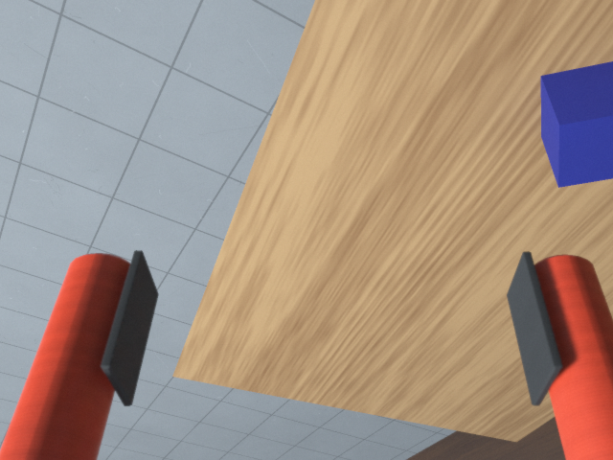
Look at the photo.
From the camera's viewpoint, the closer of pixel x=144, y=175 and pixel x=473, y=2 is pixel x=473, y=2.
When the block located at x=595, y=123 and pixel x=206, y=117 are compared by distance to the camera, the closer is the block located at x=595, y=123.
The camera depth at pixel x=333, y=358 is 459mm.
Between pixel x=444, y=389 and pixel x=300, y=284, the greater distance from the camera belongs to pixel x=444, y=389.
From where the picture was taken, pixel x=261, y=357 is about 462mm away.
